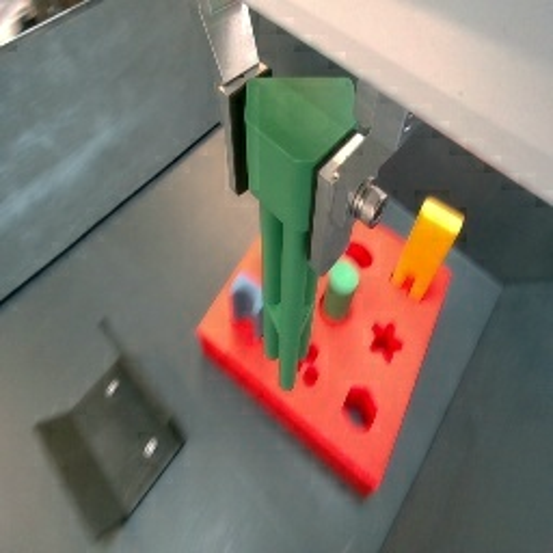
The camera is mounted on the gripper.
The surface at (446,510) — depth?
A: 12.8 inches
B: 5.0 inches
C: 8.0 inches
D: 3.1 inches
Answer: A
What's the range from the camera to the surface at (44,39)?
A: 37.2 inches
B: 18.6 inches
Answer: B
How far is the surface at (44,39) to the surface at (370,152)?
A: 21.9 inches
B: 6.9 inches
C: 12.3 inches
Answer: A
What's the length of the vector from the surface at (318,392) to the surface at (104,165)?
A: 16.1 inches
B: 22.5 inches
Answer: A
